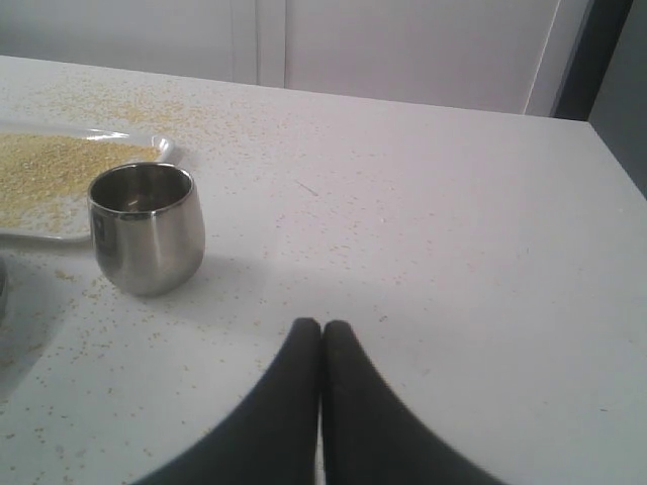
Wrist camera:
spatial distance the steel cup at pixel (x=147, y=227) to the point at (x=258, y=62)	31.8 in
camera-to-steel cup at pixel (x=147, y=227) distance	13.0 in
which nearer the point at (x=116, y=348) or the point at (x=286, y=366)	the point at (x=286, y=366)
